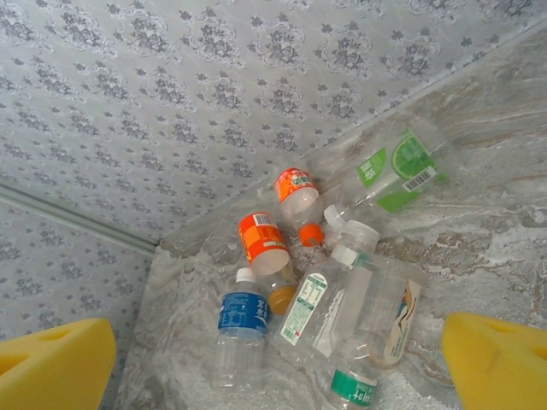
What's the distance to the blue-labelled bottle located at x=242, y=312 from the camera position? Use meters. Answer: 0.434 m
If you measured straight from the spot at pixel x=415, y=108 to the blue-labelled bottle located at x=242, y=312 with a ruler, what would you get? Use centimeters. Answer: 35.3 cm
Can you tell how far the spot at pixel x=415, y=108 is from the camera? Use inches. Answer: 17.4 in
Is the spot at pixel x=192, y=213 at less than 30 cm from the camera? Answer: No
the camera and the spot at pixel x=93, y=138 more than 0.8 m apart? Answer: No
